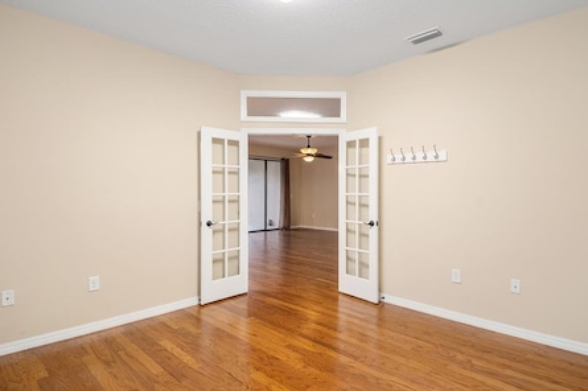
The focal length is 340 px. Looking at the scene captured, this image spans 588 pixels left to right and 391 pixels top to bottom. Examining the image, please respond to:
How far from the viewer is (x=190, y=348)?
108 inches

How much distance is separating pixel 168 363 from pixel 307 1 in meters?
2.87

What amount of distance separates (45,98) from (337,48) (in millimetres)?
2595

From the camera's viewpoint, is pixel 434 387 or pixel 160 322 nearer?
pixel 434 387

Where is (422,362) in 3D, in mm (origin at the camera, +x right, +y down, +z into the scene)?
(951, 1233, 2443)

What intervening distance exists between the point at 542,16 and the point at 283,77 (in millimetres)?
2615

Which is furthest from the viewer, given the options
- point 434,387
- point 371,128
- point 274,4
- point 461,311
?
point 371,128

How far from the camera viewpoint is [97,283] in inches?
124

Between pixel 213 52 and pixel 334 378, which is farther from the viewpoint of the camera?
pixel 213 52

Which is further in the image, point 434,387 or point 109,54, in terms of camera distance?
point 109,54

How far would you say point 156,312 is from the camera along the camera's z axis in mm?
3499

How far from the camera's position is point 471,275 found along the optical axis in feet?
10.3

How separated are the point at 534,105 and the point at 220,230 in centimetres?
337

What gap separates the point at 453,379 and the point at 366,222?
197 cm

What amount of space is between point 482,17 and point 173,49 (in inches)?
113

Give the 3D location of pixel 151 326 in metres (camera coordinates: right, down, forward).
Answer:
(-1.31, 1.22, 3.21)

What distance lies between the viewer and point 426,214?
11.4 feet

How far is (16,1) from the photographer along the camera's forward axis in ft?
8.72

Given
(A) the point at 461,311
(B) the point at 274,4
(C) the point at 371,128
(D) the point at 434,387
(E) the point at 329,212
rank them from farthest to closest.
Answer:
(E) the point at 329,212, (C) the point at 371,128, (A) the point at 461,311, (B) the point at 274,4, (D) the point at 434,387

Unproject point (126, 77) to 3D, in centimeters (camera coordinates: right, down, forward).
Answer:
(-159, -113, 332)

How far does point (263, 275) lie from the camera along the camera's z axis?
5.08 meters

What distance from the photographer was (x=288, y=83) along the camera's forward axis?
415cm

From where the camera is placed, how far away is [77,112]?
9.95ft
